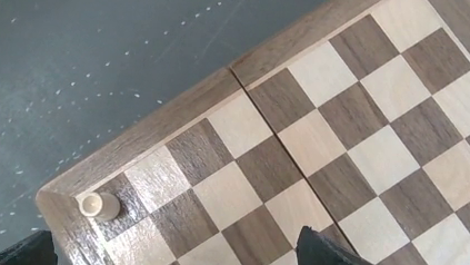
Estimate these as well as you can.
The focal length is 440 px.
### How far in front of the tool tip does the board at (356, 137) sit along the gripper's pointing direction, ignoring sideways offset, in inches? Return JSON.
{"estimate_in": 4.0}

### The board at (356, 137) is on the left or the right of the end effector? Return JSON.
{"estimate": "right"}

